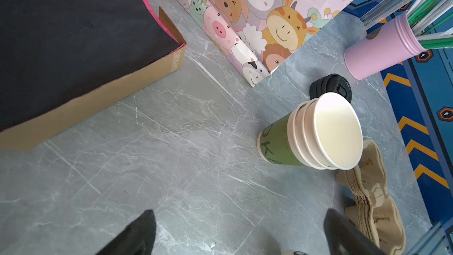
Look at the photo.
Query: How far is the fingertip position from the cartoon-animal paper bag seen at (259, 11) in inches? Leave out the unit.
Result: 9.3
Query: Tell me whether the cardboard box seen at (40, 125) is left or right of the end effector.
Result: left
Query: State the up/down offset of the cardboard box seen at (40, 125) from the gripper's pointing line in the tool frame. (in inches)
Result: up: 0.4
